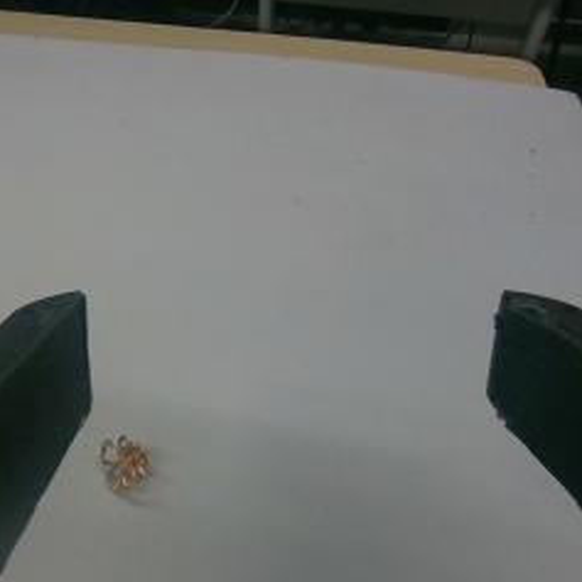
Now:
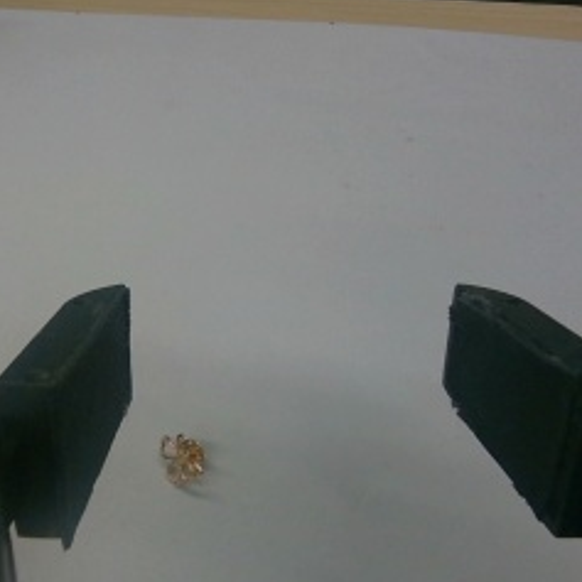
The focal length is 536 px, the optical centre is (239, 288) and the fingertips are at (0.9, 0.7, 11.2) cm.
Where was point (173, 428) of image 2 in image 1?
[115, 432]
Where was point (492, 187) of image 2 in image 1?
[443, 208]
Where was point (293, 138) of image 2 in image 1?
[248, 158]
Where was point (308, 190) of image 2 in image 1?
[263, 207]
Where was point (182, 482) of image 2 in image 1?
[124, 489]
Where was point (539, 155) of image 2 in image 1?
[482, 179]
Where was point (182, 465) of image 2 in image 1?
[124, 471]
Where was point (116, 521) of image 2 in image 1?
[49, 533]
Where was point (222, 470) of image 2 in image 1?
[170, 477]
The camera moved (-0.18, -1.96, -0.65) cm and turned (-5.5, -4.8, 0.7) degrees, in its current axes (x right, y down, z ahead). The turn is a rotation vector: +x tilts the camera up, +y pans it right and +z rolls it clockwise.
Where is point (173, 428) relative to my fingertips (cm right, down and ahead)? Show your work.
In image 1: (115, 432)
Lens distortion: small
Corrected for the turn = (115, 432) rotated by (5.5, 4.8, -0.7) degrees = (165, 377)
Disparity in y = 377 - 428 = -51 px
Pixels from centre = 377 - 288 = 89 px
Depth = (focal length × move down - pixels from centre × move ahead) / disparity = (536 × (-1.96) - 89 × (-0.65)) / (-51) = (-1050.56 - (-57.85)) / (-51) = -992.71 / (-51) = 19.5 cm
Right of the camera = (x - centre x) × depth / focal length = (173 - 239) × 19.5 / 536 = -2.4 cm
Down from the camera = (y - centre y) × depth / focal length = (428 - 288) × 19.5 / 536 = 5.1 cm
Offset = (right, down, depth) - fingertips = (-2.4, 5.1, 19.5) - (0.9, 0.7, 11.2) = (-3.3, 4.4, 8.3) cm
Is that point where the fingertips would close? no
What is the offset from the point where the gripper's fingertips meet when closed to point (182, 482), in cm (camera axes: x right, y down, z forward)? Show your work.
In image 1: (124, 489)
Lens distortion: small
Corrected for the turn = (124, 489) rotated by (5.5, 4.8, -0.7) degrees = (175, 431)
Disparity in y = 431 - 482 = -51 px
Pixels from centre = 431 - 288 = 143 px
Depth = (focal length × move down - pixels from centre × move ahead) / disparity = (536 × (-1.96) - 143 × (-0.65)) / (-51) = (-1050.56 - (-92.95)) / (-51) = -957.61 / (-51) = 18.8 cm
Right of the camera = (x - centre x) × depth / focal length = (182 - 239) × 18.8 / 536 = -2.0 cm
Down from the camera = (y - centre y) × depth / focal length = (482 - 288) × 18.8 / 536 = 6.8 cm
Offset = (right, down, depth) - fingertips = (-2.0, 6.8, 18.8) - (0.9, 0.7, 11.2) = (-2.9, 6.1, 7.6) cm
Is that point where the fingertips would close? no
